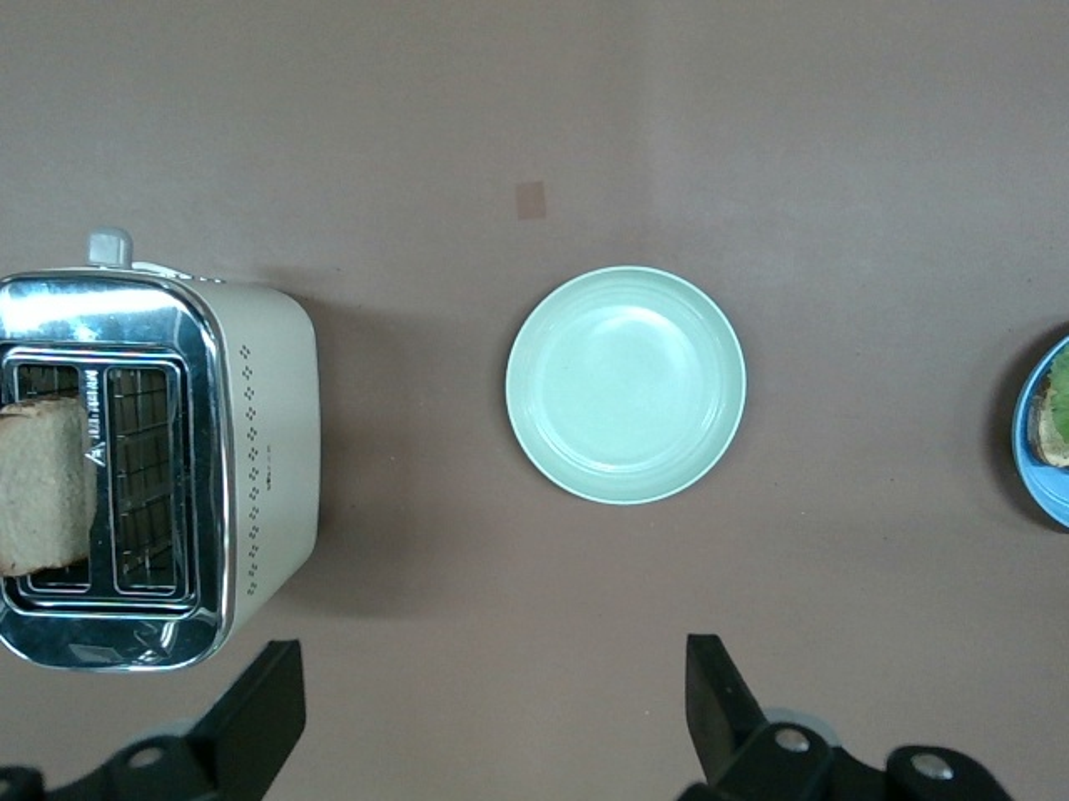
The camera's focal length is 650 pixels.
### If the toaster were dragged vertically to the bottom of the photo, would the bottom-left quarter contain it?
Yes.

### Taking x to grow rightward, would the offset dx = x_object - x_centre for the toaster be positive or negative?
Negative.

